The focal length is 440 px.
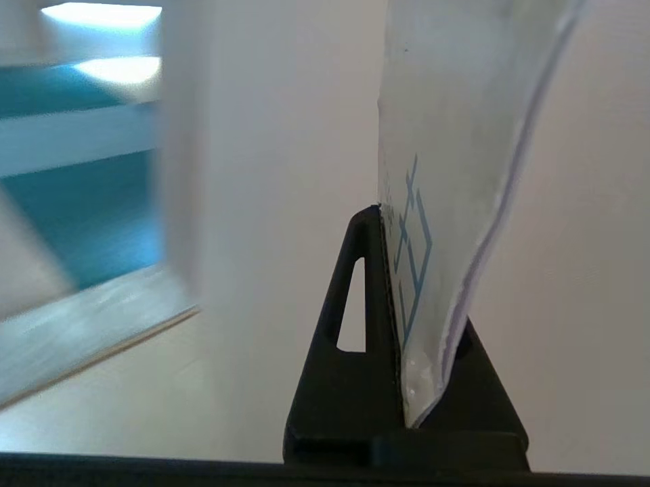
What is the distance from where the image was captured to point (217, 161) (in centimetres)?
80.7

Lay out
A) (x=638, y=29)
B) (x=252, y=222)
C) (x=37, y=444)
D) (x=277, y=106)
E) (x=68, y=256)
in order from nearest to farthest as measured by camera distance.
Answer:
1. (x=638, y=29)
2. (x=277, y=106)
3. (x=252, y=222)
4. (x=37, y=444)
5. (x=68, y=256)

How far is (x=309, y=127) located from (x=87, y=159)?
160.3 cm

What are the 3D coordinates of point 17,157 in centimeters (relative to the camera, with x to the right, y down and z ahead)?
(-117.0, -32.6, 169.9)

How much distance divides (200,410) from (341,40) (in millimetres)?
904

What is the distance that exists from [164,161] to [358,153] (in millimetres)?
851

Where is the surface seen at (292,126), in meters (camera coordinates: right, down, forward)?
(-0.039, -0.140, 0.525)

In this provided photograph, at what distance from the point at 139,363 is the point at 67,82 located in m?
1.895

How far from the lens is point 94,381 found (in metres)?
1.034

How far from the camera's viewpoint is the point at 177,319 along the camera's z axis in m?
1.209

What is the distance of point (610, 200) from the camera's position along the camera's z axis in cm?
21.4

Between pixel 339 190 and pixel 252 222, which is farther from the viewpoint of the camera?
pixel 252 222

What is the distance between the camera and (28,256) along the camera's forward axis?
130.3cm

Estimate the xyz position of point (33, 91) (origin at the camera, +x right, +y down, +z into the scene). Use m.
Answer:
(-1.424, -0.743, 2.181)

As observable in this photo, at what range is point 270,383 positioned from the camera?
0.719 metres

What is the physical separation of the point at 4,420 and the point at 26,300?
0.349m

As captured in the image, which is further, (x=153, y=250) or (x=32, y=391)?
(x=153, y=250)

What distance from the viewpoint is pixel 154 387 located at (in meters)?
1.051

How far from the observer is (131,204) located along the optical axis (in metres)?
1.592

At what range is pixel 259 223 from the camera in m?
0.668

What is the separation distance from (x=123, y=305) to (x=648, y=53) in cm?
125.8

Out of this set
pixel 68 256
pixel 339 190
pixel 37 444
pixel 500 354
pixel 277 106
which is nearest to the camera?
pixel 500 354
